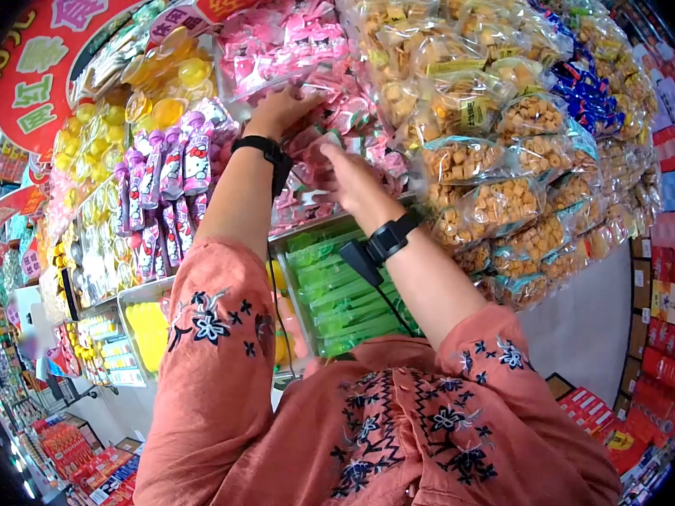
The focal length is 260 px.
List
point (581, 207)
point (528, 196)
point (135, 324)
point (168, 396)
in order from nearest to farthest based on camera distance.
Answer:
point (168, 396)
point (528, 196)
point (581, 207)
point (135, 324)

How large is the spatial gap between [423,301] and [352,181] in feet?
0.584

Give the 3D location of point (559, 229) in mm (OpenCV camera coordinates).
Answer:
(361, -38, 306)

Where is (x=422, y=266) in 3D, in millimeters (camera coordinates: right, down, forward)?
(101, 16, 295)

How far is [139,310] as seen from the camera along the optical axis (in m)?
0.572

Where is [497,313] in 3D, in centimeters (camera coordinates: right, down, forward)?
(19.0, 7.3, 26.0)

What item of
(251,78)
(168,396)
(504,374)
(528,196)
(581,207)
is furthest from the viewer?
(251,78)

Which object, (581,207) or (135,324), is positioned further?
(135,324)

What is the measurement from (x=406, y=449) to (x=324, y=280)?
1.328 feet

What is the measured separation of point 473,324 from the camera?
258 mm

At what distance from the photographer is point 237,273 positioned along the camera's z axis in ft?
0.748

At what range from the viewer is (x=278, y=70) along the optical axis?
1.378 feet

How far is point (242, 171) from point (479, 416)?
0.355 m

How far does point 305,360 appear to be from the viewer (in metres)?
0.540

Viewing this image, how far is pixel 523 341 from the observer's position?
258 millimetres

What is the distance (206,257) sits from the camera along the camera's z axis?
22.8 centimetres

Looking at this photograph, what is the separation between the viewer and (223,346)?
18.2 centimetres

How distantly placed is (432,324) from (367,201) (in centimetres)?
17.5

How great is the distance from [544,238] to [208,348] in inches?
18.07

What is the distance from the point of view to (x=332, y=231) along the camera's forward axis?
1.746ft

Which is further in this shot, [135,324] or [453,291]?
[135,324]

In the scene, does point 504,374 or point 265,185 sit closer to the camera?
point 504,374

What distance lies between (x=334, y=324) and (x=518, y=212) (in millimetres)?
408
